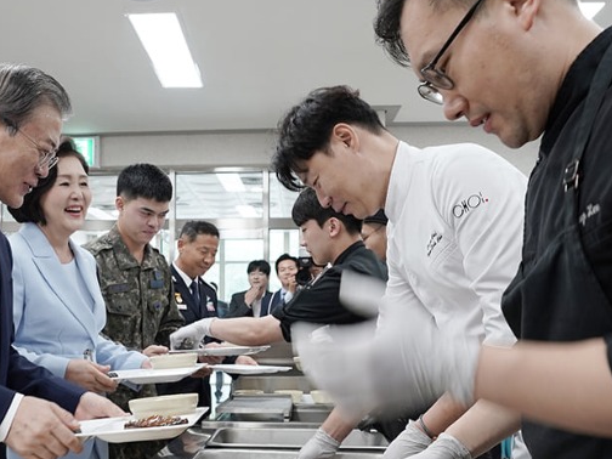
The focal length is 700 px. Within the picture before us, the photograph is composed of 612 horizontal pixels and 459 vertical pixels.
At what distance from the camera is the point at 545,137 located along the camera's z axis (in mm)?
994

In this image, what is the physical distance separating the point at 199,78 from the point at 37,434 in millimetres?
5399

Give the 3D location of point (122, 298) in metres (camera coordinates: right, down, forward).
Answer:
(-0.75, 0.28, 2.77)

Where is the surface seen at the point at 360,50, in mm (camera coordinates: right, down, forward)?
(401, -1401, 5776)

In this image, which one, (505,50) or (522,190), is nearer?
(505,50)

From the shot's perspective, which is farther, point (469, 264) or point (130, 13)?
point (130, 13)

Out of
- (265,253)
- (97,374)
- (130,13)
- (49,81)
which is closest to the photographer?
(49,81)

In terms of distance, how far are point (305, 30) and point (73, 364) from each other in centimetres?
396

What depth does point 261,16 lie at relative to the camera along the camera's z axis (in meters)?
5.01

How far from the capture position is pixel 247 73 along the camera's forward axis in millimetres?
6143

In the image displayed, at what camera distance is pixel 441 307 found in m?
1.72

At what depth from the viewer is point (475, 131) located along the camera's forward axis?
8063 millimetres

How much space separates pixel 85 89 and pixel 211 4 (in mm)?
2080

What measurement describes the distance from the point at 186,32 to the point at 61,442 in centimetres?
447

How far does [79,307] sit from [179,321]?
1217mm

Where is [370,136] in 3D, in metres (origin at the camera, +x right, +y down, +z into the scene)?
(0.16, -0.24, 1.89)

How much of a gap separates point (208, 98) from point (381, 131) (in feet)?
16.8

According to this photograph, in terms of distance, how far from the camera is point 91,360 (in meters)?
2.02

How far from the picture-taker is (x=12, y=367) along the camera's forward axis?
4.99 feet

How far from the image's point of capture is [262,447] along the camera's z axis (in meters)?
2.04

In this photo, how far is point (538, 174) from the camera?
1.01 metres

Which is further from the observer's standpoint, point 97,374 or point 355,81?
point 355,81

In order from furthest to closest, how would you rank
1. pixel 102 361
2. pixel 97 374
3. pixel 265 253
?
pixel 265 253 → pixel 102 361 → pixel 97 374
